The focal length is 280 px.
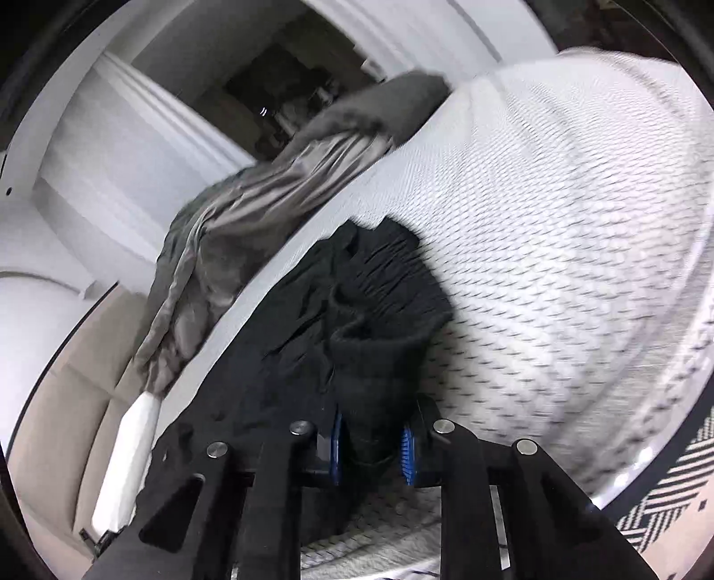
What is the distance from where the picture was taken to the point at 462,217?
21.1cm

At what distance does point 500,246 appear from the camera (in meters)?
0.159

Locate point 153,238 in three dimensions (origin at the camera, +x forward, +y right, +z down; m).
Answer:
(1.631, -1.636, -0.512)

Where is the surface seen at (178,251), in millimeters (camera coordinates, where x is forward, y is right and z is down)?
(696, -573, -163)

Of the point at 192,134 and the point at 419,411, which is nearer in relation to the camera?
the point at 419,411

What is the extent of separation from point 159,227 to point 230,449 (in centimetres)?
228.4

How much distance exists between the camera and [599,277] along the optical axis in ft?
0.314

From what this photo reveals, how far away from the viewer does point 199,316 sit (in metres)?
0.795

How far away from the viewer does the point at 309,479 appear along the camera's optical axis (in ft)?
0.217

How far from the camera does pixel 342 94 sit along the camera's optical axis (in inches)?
122.30

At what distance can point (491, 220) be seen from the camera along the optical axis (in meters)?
0.180

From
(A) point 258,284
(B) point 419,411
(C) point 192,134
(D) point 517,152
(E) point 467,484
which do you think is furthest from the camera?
(C) point 192,134

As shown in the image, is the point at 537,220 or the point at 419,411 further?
the point at 537,220

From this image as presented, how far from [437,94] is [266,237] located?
0.641 m

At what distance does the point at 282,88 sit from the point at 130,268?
3.130 m

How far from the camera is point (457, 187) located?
247 millimetres

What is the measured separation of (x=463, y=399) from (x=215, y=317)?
2.939 feet

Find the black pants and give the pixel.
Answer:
(383, 312)
